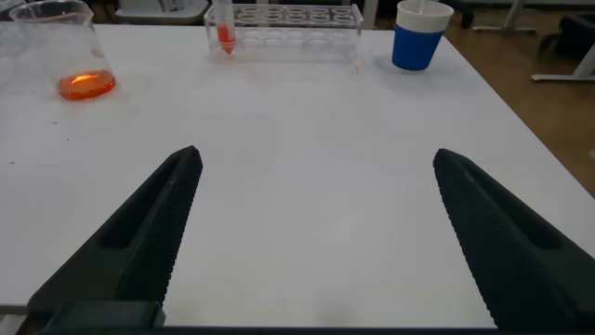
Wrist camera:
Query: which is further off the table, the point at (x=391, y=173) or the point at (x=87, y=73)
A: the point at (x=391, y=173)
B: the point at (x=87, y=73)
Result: B
